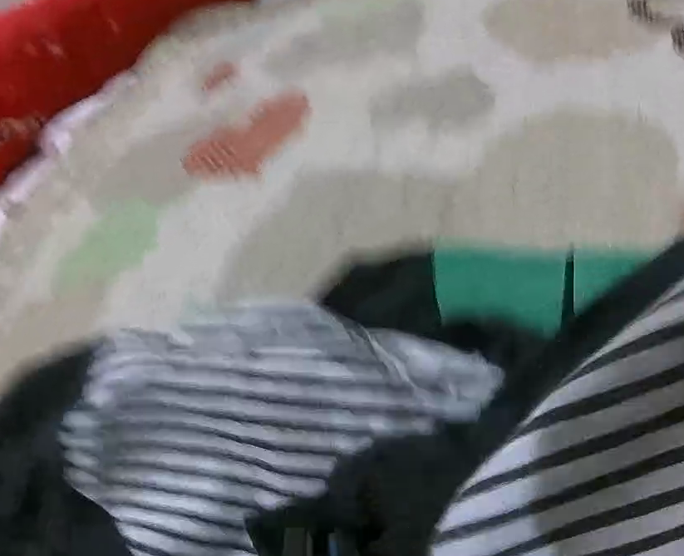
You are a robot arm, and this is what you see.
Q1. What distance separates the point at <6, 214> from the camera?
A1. Roughly 41.4 centimetres

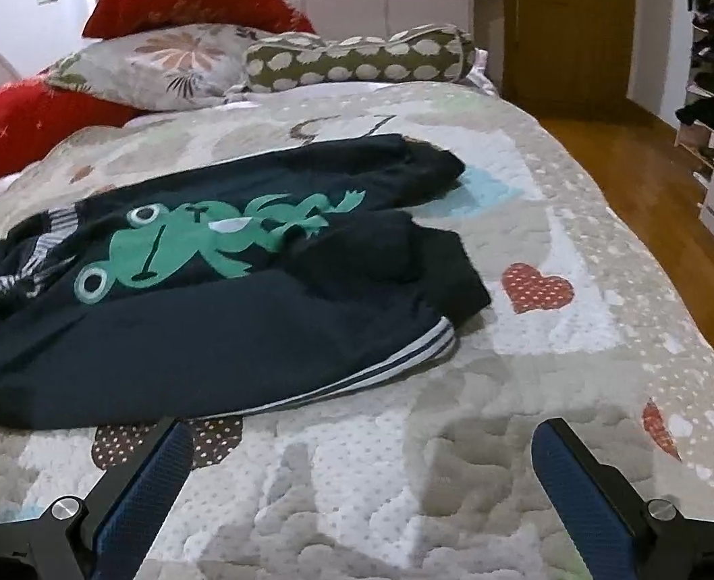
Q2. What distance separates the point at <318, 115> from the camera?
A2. Roughly 54.1 centimetres

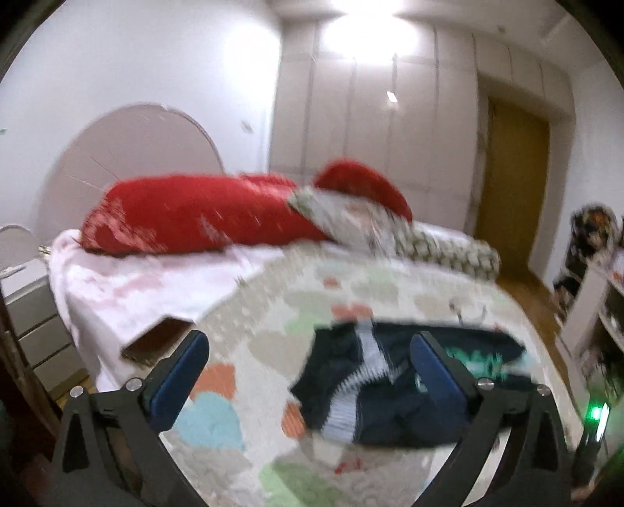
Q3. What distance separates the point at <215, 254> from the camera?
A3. Roughly 75.0 centimetres

